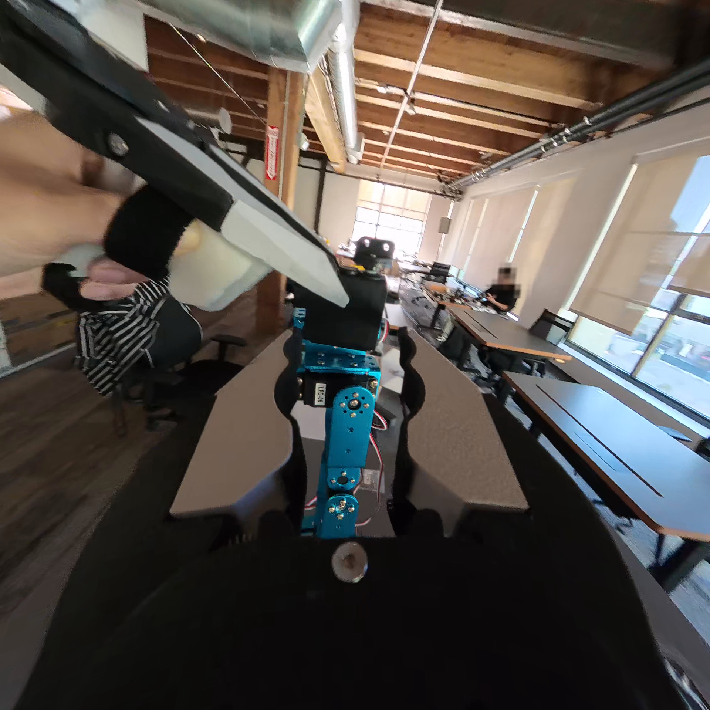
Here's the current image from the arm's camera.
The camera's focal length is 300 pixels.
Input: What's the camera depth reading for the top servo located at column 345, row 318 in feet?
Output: 0.5 ft
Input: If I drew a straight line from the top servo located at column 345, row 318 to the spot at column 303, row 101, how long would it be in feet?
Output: 12.0 ft
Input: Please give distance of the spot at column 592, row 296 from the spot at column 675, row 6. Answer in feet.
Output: 8.8 ft
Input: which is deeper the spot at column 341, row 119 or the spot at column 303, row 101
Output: the spot at column 341, row 119
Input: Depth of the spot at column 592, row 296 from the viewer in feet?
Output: 13.3 ft
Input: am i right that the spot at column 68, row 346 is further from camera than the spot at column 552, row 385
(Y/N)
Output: Y
